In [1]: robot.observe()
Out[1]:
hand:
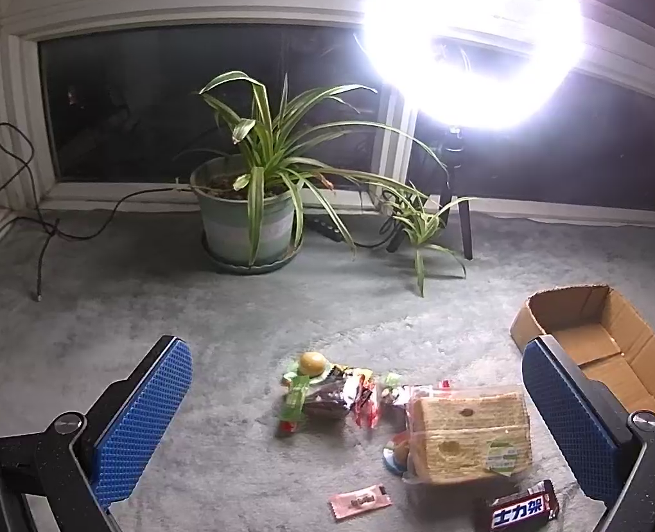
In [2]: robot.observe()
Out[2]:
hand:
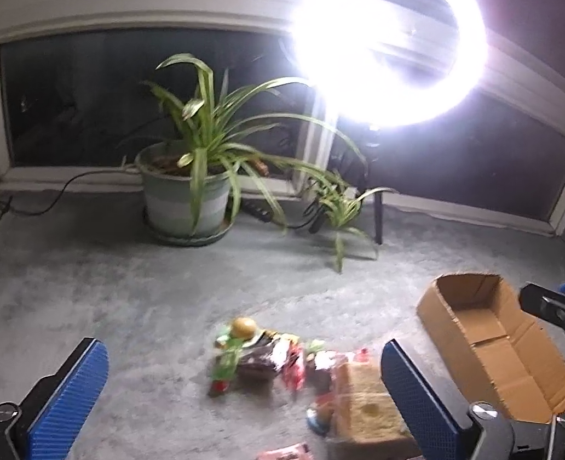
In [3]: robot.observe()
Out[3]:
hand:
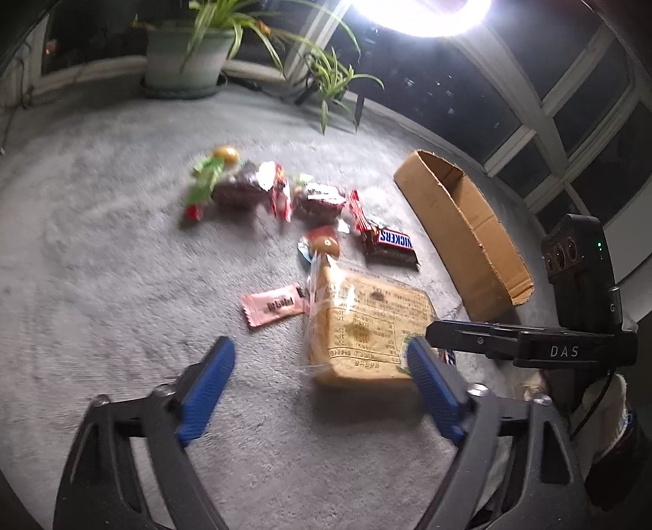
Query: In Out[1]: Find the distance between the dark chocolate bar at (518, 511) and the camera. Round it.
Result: 11 inches.
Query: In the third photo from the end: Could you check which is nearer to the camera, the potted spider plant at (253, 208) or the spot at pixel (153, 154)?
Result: The potted spider plant at (253, 208).
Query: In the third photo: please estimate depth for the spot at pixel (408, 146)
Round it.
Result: 20 inches.
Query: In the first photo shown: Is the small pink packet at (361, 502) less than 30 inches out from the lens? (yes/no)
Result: Yes.
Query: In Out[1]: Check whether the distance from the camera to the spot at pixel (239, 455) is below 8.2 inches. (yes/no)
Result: No.
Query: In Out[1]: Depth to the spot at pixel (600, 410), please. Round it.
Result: 3 inches.
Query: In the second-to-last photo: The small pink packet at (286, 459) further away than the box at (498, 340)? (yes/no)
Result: No.
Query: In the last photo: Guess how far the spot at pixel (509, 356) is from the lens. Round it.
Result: 4 inches.
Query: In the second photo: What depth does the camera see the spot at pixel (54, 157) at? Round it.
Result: 23 inches.
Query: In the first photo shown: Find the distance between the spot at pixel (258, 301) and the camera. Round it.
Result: 20 inches.
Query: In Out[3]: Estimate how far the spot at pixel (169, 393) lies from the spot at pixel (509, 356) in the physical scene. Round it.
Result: 6 inches.
